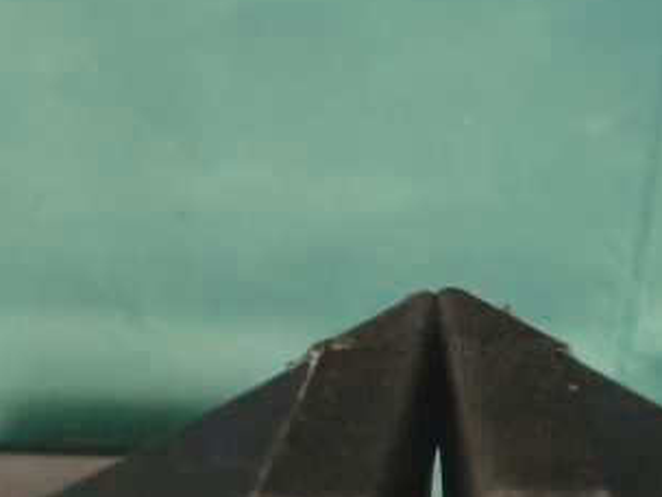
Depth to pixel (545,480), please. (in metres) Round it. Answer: I'd say 0.09 m.
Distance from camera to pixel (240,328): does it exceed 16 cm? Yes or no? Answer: yes
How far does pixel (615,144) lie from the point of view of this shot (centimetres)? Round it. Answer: Maybe 39 cm.
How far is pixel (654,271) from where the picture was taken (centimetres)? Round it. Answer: Looks like 40 cm.
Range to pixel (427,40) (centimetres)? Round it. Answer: Roughly 37 cm.
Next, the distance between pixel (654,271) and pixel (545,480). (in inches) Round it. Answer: Approximately 13 in.
